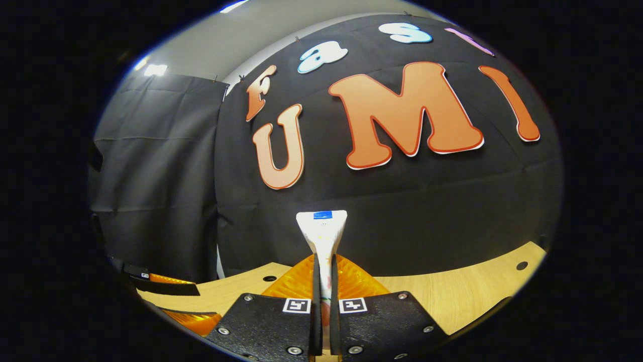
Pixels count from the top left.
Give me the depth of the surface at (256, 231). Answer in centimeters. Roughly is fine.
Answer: Depth: 65 centimeters.
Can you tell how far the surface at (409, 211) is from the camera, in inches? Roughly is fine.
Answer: That's 13 inches.
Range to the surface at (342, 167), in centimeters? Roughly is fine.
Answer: The surface at (342, 167) sits about 43 centimeters away.
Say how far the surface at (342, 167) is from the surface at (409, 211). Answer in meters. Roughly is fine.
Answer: The distance is about 0.22 meters.
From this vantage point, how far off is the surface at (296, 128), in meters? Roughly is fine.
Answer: I'd estimate 0.50 meters.
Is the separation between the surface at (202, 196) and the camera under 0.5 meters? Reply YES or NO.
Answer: NO
